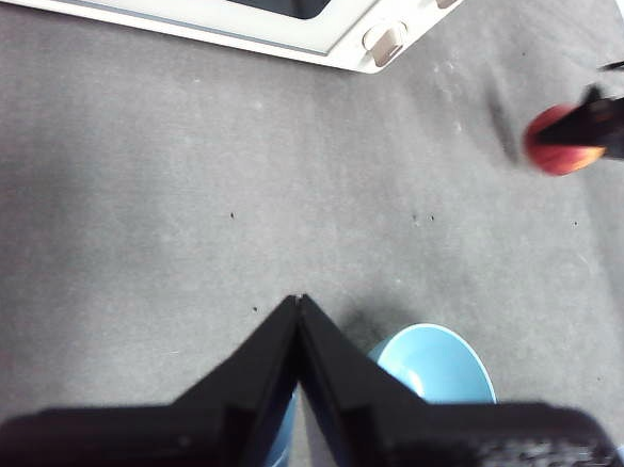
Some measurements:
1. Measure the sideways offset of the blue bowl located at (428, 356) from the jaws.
10.5 centimetres to the right
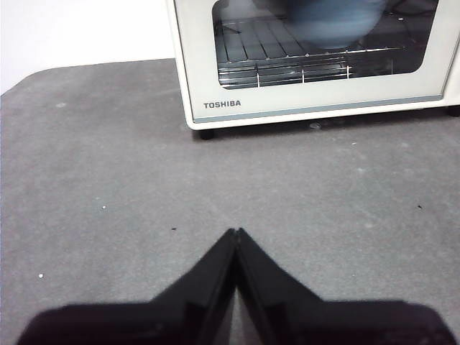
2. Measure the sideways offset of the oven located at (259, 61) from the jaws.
2.4 centimetres to the right
